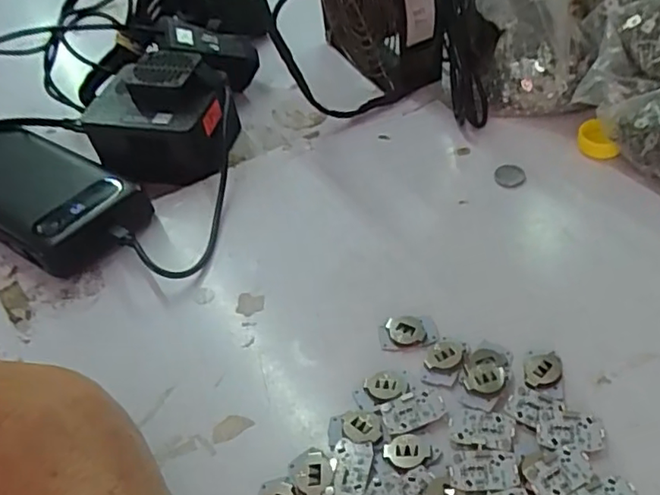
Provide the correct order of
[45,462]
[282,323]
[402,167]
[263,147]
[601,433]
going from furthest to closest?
[263,147]
[402,167]
[282,323]
[601,433]
[45,462]

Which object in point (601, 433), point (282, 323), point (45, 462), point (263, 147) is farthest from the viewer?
point (263, 147)

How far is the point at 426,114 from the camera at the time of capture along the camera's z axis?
1.425 ft

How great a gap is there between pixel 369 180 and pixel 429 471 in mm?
202

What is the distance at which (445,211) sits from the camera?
1.193 ft

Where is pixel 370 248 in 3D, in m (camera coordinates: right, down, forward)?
(0.025, 0.001, 0.345)

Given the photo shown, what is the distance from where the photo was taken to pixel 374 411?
26.5 cm

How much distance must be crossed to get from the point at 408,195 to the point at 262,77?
0.196 meters

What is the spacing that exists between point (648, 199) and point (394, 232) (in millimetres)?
158

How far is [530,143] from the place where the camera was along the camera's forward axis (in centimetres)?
39.4

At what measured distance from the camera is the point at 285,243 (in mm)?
357

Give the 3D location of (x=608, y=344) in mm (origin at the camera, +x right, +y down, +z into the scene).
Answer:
(139, 48, 275)

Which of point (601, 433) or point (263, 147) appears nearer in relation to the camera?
point (601, 433)

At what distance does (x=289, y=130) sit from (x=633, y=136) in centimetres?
23.9

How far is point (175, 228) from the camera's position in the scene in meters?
0.410

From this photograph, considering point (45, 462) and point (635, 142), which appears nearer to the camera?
point (45, 462)

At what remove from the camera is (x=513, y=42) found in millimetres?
413

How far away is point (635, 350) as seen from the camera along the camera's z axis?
0.271 metres

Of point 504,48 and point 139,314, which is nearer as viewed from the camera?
point 139,314

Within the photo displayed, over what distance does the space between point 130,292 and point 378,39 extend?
0.277 meters

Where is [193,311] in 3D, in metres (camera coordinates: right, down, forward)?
(-0.074, 0.037, 0.338)

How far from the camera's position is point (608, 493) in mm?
219

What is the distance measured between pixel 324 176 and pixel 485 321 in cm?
15.5
